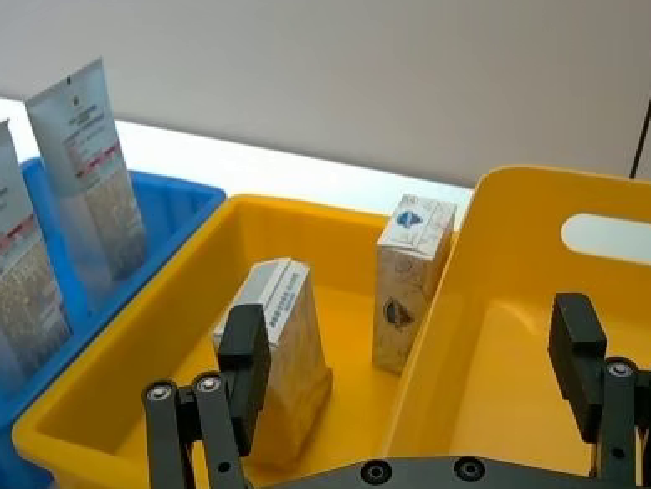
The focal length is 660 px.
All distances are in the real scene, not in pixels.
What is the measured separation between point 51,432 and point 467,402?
0.780 ft

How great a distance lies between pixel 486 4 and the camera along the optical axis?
525 millimetres

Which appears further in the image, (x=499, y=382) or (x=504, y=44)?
(x=504, y=44)

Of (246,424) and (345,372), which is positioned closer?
(246,424)

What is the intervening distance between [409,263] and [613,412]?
0.766ft

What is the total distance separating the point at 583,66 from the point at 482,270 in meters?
0.199

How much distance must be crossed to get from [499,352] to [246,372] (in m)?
0.316

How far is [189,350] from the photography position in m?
0.464

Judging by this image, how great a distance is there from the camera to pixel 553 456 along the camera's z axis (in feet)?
1.244

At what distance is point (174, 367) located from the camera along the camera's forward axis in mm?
447

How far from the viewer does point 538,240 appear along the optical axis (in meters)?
0.448

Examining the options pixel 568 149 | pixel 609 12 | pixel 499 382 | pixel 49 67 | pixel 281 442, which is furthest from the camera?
pixel 49 67

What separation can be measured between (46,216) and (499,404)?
1.172 feet

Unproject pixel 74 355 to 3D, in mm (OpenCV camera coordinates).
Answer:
(-134, 60, 364)

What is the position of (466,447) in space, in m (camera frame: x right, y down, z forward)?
(0.083, 0.121, 0.382)

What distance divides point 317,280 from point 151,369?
139mm

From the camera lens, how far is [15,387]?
379 mm

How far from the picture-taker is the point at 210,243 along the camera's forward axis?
0.468m

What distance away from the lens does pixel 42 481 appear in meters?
0.370

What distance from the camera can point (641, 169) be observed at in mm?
549

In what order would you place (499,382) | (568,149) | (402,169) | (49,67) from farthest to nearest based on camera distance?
(49,67)
(402,169)
(568,149)
(499,382)

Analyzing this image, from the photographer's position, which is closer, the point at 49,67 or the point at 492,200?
the point at 492,200

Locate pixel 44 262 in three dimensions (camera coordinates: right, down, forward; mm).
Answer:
(-152, 10, 373)
